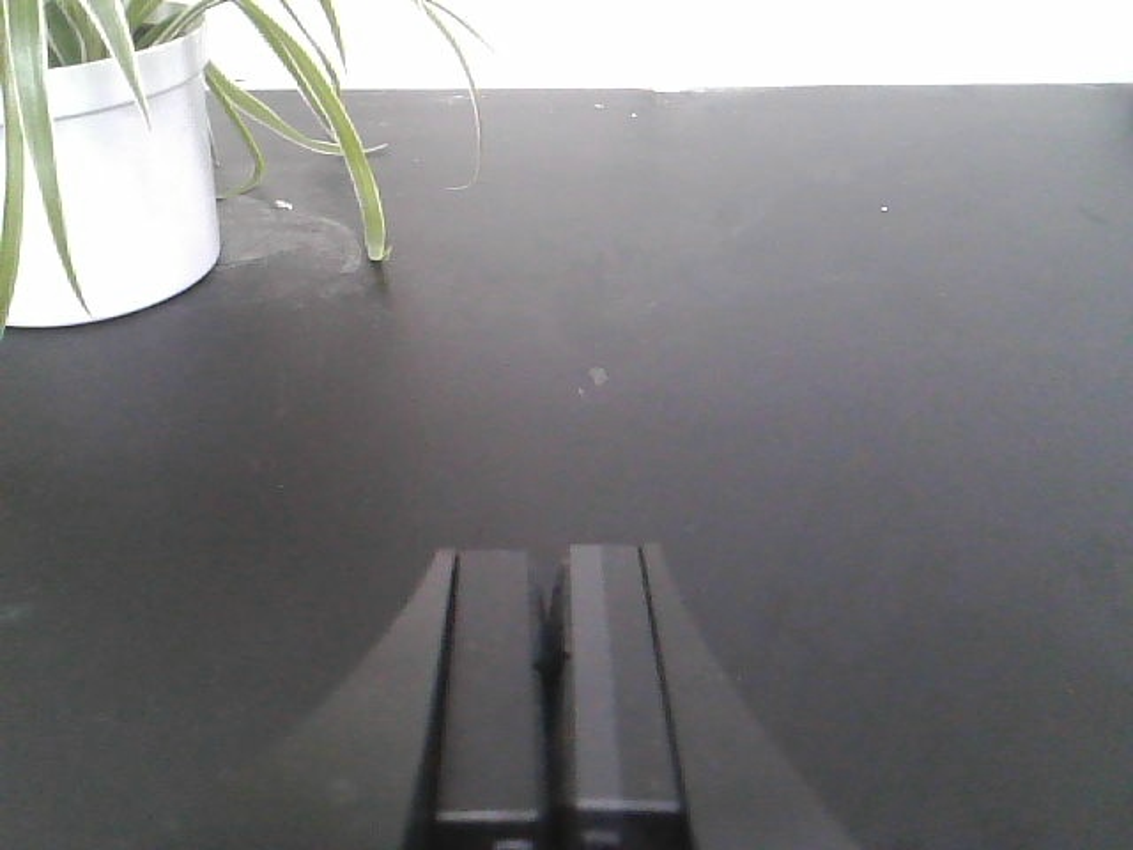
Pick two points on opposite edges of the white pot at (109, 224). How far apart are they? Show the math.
Actual size ~ 12.7 cm
Edge pixels: (97, 63), (117, 316)
Size in pixels = sqrt((117 - 97)**2 + (316 - 63)**2) = 254 px
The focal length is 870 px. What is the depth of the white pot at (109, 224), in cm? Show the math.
Distance from the camera = focal length * actual size / size in pixels = 870 * 12.7 / 254 = 43.5 cm
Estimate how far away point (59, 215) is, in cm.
32.2
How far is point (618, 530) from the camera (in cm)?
32.3
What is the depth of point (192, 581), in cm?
30.5
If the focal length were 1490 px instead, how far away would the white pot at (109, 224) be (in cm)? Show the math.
Distance from the camera = focal length * actual size / size in pixels = 1490 * 12.7 / 254 = 74.5 cm
